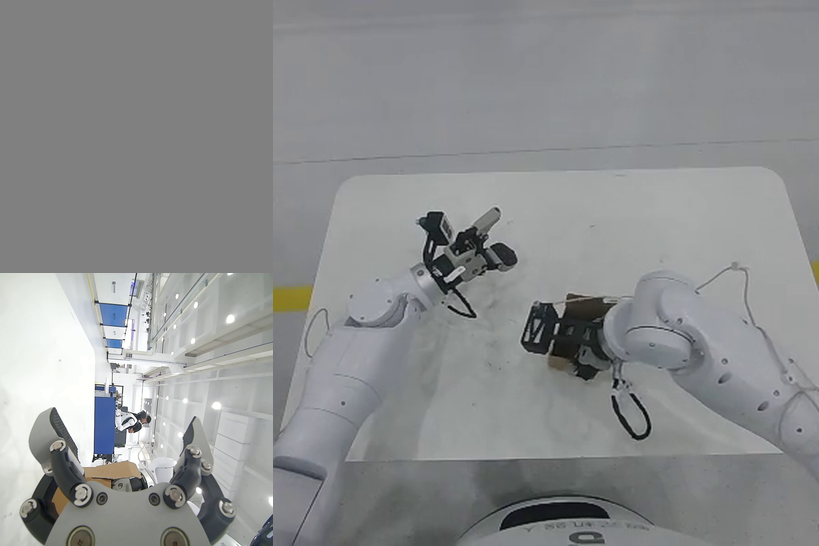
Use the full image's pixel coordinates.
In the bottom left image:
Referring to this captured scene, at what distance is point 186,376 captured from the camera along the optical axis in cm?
658.0

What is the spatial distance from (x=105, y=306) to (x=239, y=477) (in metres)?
7.165

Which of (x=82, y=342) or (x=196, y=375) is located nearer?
(x=82, y=342)

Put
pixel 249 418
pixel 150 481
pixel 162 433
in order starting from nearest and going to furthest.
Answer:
pixel 150 481
pixel 249 418
pixel 162 433

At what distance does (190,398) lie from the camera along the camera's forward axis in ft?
20.700

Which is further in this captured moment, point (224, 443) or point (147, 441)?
point (147, 441)

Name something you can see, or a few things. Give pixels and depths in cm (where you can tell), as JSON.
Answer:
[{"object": "white worktop", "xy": [18, 349], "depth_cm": 12.8}, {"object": "carton", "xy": [110, 469]}]

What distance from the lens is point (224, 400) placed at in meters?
5.195

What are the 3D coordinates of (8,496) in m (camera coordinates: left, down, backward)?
(0.142, 0.097, -0.114)

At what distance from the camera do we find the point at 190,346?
17.611 feet

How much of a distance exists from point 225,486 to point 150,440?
4104 mm

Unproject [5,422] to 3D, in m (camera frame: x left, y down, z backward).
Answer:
(0.138, 0.013, -0.114)

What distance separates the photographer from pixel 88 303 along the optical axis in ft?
9.525

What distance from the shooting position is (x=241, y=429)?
4367 millimetres

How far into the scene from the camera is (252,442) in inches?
167.10

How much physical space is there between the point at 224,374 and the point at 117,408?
5061mm

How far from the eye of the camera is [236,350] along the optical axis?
170.10 inches

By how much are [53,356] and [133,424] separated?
2.428 meters
